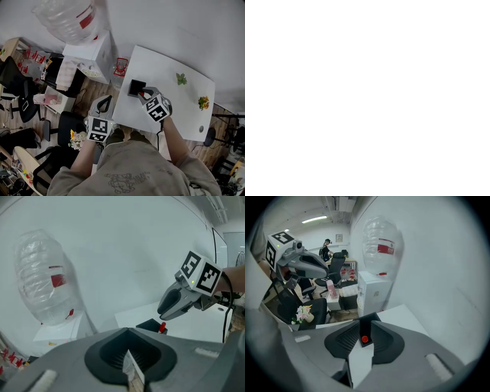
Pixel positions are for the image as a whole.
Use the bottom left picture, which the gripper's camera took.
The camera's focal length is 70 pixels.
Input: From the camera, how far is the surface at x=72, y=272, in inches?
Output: The surface at x=72, y=272 sits about 18.1 inches away.
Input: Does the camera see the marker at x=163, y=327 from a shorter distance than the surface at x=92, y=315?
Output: yes
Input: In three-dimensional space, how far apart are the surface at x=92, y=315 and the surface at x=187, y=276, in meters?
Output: That's roughly 0.641 meters.
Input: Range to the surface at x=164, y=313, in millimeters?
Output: 198 millimeters from the camera.
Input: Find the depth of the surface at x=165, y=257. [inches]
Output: About 25.0 inches.
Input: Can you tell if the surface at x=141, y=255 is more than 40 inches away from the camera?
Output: no
